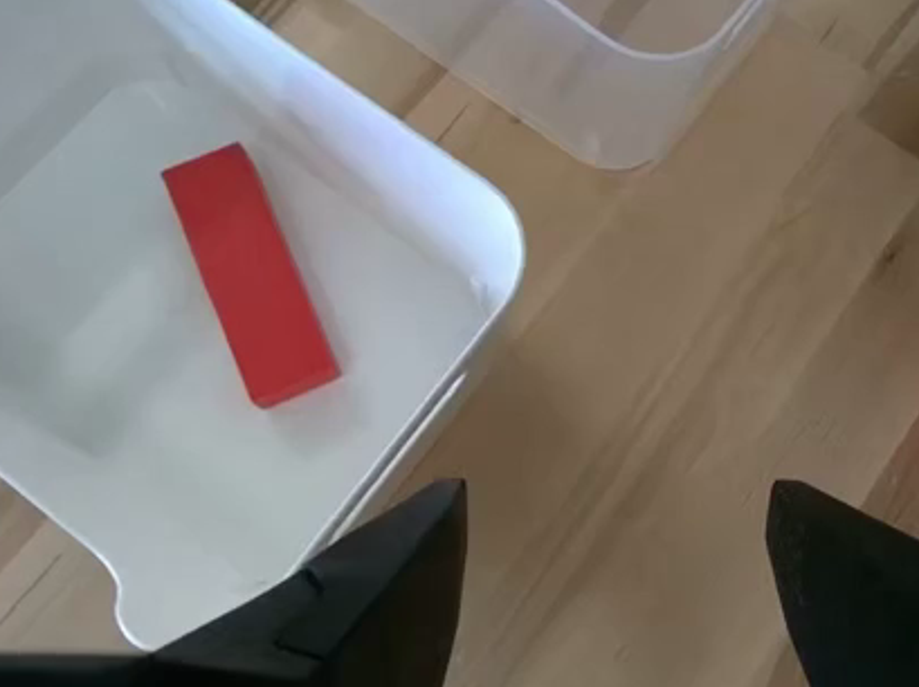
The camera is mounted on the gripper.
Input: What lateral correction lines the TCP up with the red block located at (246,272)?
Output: Left by 11.9 cm.
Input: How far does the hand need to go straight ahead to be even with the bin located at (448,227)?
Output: 13.6 cm.
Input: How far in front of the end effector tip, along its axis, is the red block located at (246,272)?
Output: 14.9 cm.
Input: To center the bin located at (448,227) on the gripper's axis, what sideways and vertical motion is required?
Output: Left by 4.7 cm and up by 2.5 cm.
